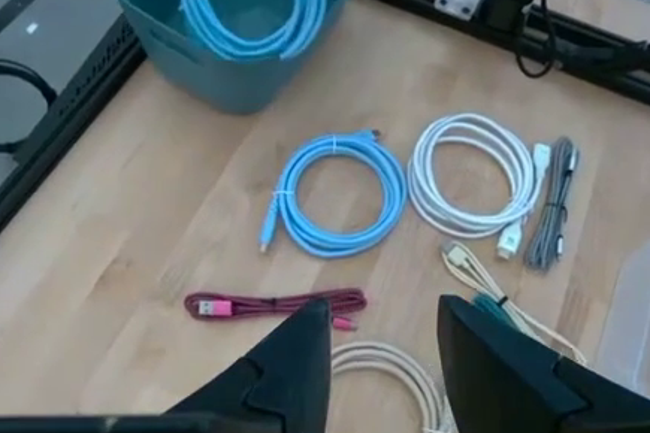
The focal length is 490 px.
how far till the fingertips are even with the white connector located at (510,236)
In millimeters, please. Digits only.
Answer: 371
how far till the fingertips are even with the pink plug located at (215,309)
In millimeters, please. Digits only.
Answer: 295
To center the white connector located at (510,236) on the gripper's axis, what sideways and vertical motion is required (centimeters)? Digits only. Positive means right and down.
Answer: [17, 12]
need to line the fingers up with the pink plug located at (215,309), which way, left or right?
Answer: left
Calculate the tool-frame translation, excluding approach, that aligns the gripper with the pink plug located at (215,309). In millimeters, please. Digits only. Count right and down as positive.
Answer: [-123, 167]
